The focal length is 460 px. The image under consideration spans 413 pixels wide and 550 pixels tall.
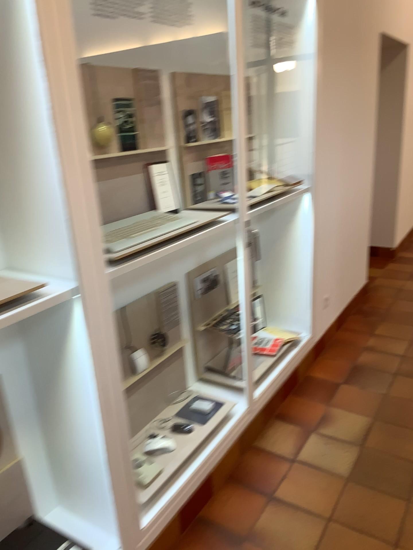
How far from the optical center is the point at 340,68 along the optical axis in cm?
293

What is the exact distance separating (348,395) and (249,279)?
1.01 metres

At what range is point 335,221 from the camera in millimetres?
3170

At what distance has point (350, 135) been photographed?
302 cm

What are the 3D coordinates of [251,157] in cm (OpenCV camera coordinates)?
(27, -66, 269)

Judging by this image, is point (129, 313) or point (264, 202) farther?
point (264, 202)

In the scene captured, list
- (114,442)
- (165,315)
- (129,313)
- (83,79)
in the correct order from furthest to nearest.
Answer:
(165,315) → (129,313) → (83,79) → (114,442)

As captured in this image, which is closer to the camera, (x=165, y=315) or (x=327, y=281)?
(x=165, y=315)

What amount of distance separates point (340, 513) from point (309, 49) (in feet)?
7.40

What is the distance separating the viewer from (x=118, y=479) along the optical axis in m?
1.50

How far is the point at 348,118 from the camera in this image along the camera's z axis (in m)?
2.99

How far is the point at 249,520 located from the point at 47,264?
1349 mm

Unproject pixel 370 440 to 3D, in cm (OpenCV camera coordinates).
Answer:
(81, 85, 227)

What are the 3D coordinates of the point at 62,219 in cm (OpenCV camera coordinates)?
(-38, -13, 121)

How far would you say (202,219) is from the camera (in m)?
1.90

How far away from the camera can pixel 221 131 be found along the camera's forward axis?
7.46 feet

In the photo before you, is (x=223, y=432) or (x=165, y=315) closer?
(x=223, y=432)

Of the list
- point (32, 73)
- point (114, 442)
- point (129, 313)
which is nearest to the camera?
point (32, 73)

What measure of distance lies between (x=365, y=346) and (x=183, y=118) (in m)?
2.00

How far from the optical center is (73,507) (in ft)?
5.66

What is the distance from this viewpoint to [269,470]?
212cm

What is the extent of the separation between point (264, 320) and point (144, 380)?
1196 mm

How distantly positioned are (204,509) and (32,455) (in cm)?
76
